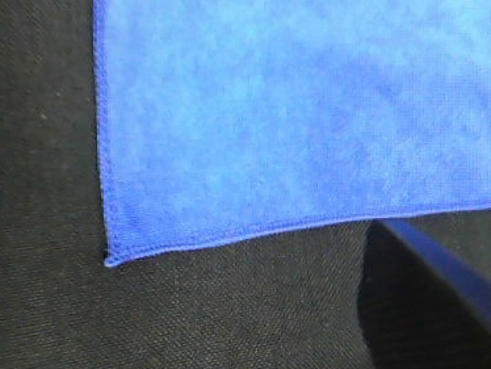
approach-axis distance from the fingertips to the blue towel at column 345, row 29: 22 centimeters
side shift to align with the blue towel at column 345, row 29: right 9 centimeters
